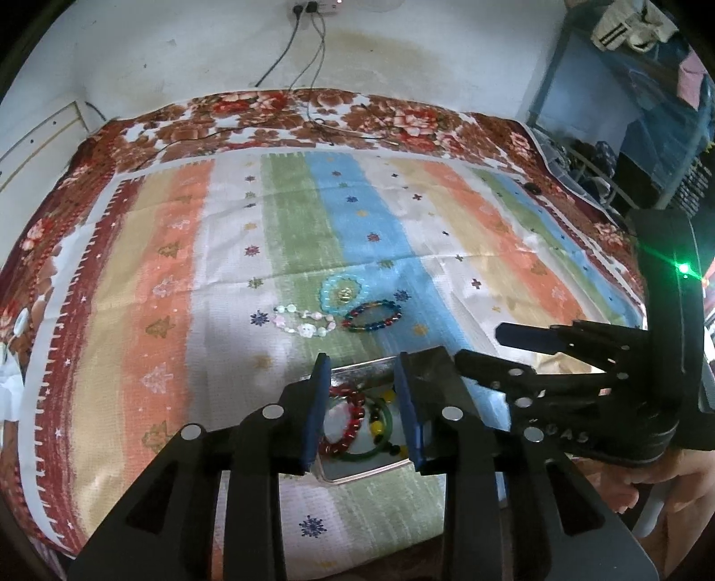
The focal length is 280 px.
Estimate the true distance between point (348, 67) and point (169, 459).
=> 117.5 cm.
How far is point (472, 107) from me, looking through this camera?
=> 101.0 cm.
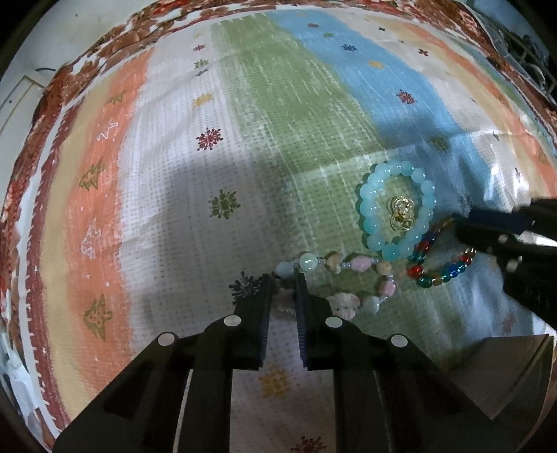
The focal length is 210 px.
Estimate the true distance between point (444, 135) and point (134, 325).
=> 30.3 cm.
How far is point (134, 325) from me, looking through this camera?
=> 11.0 cm.
